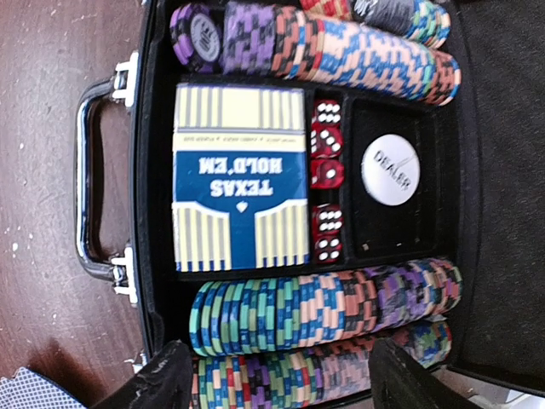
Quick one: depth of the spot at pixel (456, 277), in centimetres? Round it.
16 centimetres.
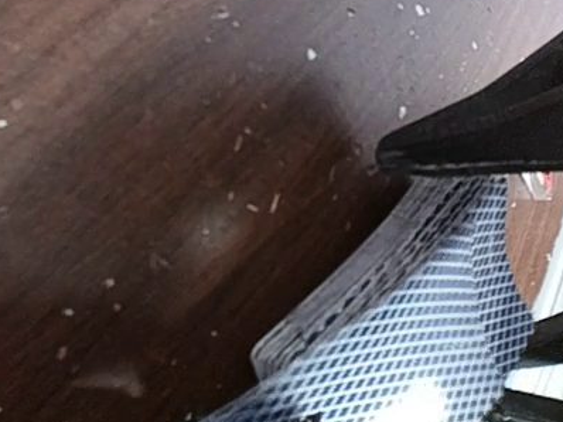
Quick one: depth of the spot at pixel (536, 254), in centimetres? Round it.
24 centimetres.
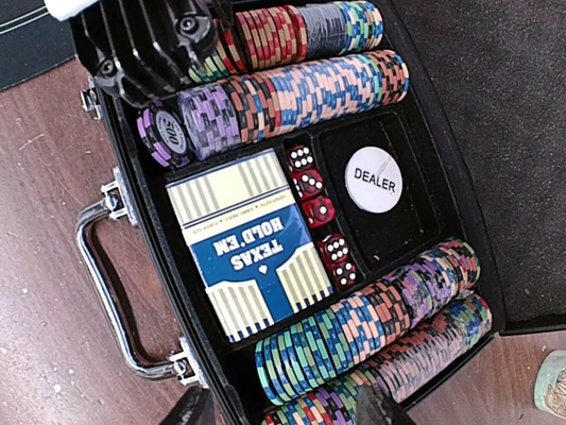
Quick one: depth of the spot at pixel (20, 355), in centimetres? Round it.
16 centimetres.
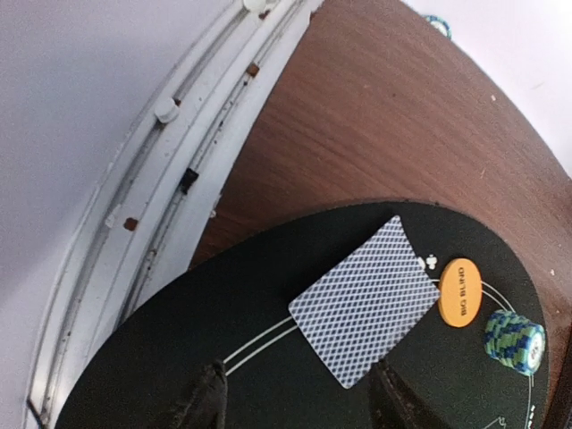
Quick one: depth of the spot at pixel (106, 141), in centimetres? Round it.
16 centimetres.
